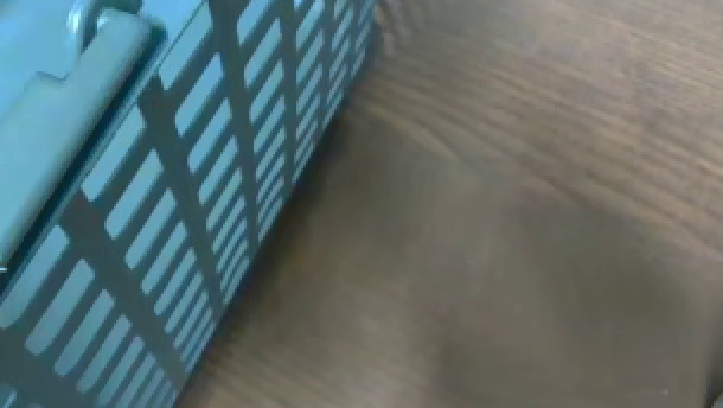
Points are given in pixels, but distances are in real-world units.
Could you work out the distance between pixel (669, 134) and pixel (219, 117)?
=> Approximately 315 millimeters
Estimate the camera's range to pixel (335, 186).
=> Approximately 448 millimeters
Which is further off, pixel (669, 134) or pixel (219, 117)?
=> Pixel (669, 134)
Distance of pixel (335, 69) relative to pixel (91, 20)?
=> Approximately 223 millimeters
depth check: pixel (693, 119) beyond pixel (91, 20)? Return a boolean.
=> True
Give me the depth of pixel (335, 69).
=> Approximately 371 millimeters
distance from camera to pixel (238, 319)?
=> Approximately 411 millimeters
